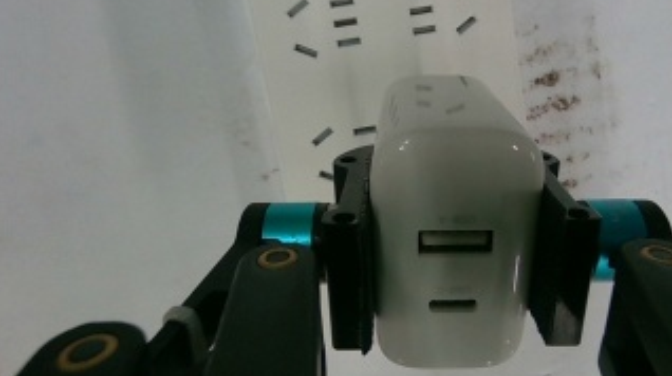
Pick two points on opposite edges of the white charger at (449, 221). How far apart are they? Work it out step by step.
Actual size ≈ 3.1 cm
Edges: (375, 221), (535, 221)
Size in the image = 535 - 375 = 160 px
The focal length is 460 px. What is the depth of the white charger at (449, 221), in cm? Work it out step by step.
Distance from the camera = focal length · actual size / size in the image = 460 · 3.1 / 160 = 8.9 cm
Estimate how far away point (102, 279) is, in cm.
18.1
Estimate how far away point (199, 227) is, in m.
0.182
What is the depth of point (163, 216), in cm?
18.0
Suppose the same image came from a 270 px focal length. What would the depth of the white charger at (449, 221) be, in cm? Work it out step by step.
Distance from the camera = focal length · actual size / size in the image = 270 · 3.1 / 160 = 5.2 cm
